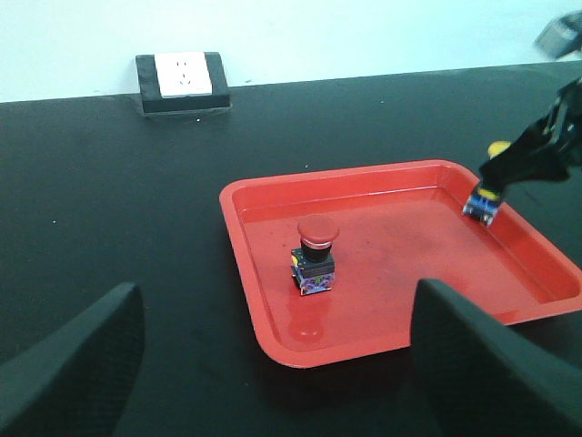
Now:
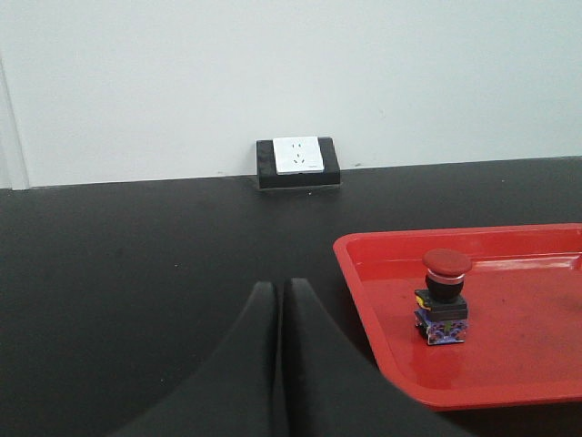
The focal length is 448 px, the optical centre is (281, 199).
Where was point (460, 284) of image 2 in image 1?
[328, 247]
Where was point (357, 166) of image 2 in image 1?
[248, 82]
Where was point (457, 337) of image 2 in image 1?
[326, 286]
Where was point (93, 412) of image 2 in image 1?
out of view
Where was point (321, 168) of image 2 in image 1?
[209, 91]
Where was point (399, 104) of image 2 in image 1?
[289, 16]
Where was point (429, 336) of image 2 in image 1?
[302, 288]
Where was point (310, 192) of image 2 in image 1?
[198, 118]
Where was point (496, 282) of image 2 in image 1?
[364, 223]
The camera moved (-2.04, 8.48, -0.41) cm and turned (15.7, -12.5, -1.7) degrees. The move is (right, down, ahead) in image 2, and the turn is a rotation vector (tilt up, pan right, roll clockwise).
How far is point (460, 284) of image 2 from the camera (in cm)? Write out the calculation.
Match in image 1: (328, 247)
Lens distortion: small
Without the rotation = (328, 247) rotated by (-15.7, 12.5, 1.7) degrees = (435, 388)
Parallax in y = 388 - 284 = 104 px
Pixels from centre = 388 - 199 = 189 px
Depth = (focal length × move down - pixels from centre × move ahead) / parallax = (448 × 8.48 - 189 × (-0.41)) / 104 = (3799.04 - (-77.49)) / 104 = 3876.53 / 104 = 37.3 cm
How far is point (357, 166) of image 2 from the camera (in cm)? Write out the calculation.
Match in image 1: (248, 82)
Lens distortion: small
Without the rotation = (248, 82) rotated by (-15.7, 12.5, 1.7) degrees = (348, 208)
Parallax in y = 208 - 166 = 42 px
Pixels from centre = 208 - 199 = 9 px
Depth = (focal length × move down - pixels from centre × move ahead) / parallax = (448 × 8.48 - 9 × (-0.41)) / 42 = (3799.04 - (-3.69)) / 42 = 3802.73 / 42 = 90.5 cm
